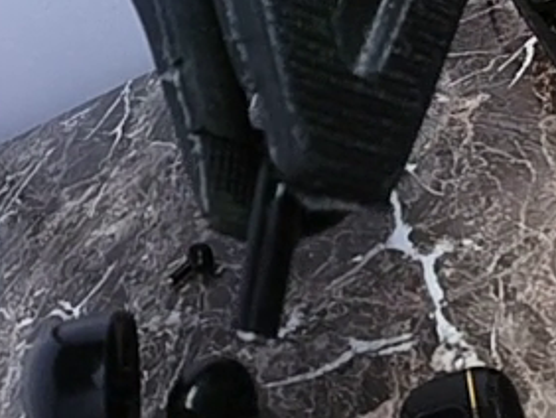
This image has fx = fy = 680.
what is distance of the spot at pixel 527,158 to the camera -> Estimated at 13.2 in.
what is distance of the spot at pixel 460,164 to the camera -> Estimated at 14.1 in.
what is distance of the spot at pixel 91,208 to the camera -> Estimated at 21.3 in.
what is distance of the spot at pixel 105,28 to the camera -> Estimated at 31.6 in.
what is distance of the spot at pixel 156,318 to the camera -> Estimated at 14.9 in.
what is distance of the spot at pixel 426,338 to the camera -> Estimated at 11.0 in.
